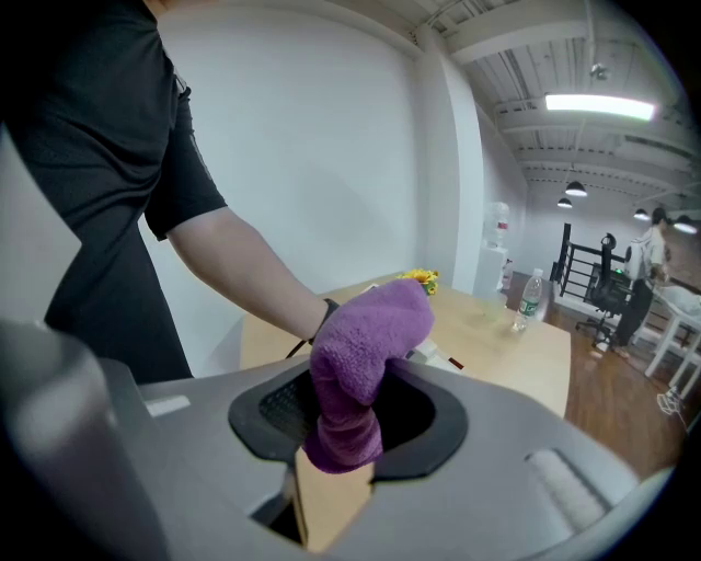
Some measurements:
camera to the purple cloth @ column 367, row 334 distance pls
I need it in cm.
Roughly 8.2 cm.
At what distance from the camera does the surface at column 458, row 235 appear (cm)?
Approximately 102.1 cm.
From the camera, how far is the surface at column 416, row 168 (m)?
It's 1.011 m away.
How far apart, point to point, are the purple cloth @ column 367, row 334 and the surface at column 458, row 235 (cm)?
Around 123.7 cm, point to point.
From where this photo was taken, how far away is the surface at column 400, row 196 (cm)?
100.5 cm or so.
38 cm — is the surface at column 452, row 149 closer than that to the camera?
No.
